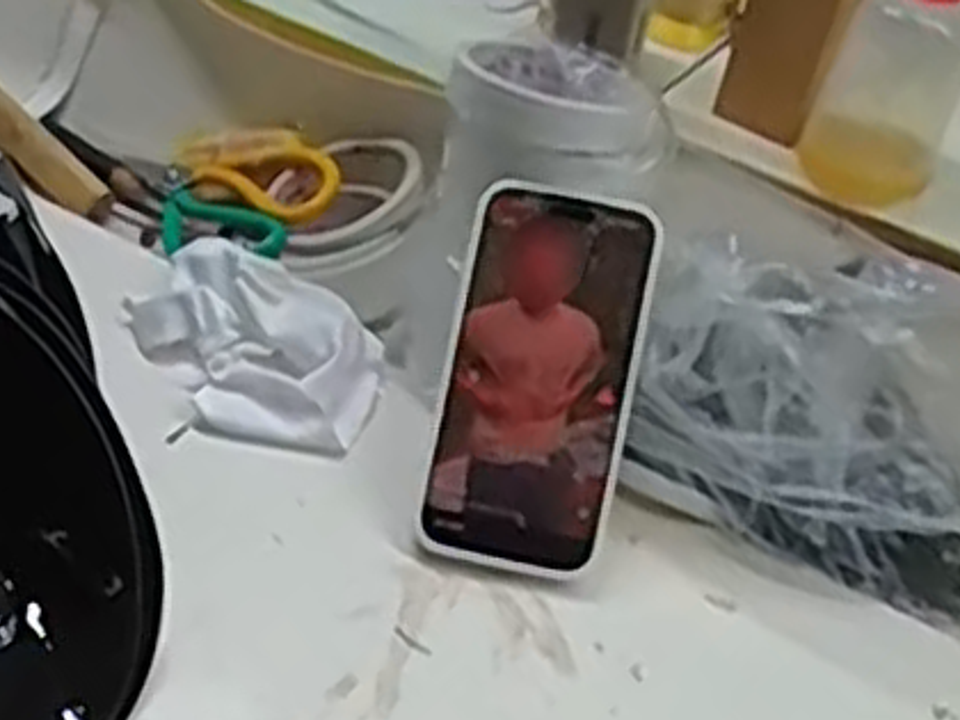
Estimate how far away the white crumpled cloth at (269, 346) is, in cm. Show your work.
Edge pixels: (124, 298), (360, 432)
Real size parallel to the image plane ~ 13.3 cm
Size in the image = sqrt((360 - 124)**2 + (432 - 298)**2) = 271 px
Focal length ~ 1480 px
Distance from the camera = focal length * real size / size in the image = 1480 * 13.3 / 271 = 72.6 cm
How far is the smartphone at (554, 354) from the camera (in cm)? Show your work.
Edge pixels: (572, 190), (498, 570)
Real size parallel to the image plane ~ 16.9 cm
Size in the image = sqrt((572 - 498)**2 + (570 - 190)**2) = 387 px
Distance from the camera = focal length * real size / size in the image = 1480 * 16.9 / 387 = 64.6 cm
